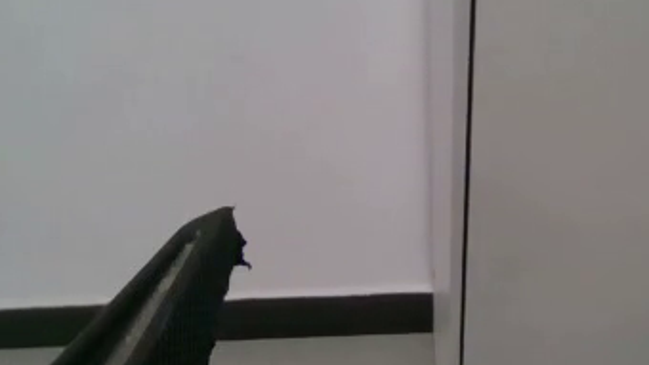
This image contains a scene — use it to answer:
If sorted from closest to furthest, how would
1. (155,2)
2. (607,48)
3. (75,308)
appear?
(607,48) < (155,2) < (75,308)

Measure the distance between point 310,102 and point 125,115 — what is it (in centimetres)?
17.4

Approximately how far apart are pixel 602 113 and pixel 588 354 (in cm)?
20.3

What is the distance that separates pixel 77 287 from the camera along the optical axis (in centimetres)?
73.5

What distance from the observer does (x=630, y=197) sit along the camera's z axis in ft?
1.206

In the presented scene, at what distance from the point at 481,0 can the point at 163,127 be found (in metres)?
0.395

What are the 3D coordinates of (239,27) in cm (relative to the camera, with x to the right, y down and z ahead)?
(-7.1, -13.4, 58.2)

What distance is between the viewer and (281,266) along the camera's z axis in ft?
2.304

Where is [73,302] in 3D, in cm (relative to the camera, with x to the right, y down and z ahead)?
(-28.0, 13.8, 74.5)

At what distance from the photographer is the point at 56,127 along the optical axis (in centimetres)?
64.3

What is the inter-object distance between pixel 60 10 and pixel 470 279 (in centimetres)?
42.2

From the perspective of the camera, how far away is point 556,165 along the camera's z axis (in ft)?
1.176

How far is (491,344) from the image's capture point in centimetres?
43.9

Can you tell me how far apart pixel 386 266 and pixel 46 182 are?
35.4cm

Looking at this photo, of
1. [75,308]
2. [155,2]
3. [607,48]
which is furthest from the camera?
[75,308]

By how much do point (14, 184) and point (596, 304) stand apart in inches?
22.31

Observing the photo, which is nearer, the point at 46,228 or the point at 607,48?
the point at 607,48

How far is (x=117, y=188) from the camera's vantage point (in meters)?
0.669

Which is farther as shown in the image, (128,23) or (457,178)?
(128,23)

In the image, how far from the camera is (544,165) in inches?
14.12

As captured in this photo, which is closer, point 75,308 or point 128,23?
point 128,23

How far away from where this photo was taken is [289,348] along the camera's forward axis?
73.3 cm

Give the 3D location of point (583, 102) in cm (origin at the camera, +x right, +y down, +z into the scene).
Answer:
(14.4, -4.6, 33.7)
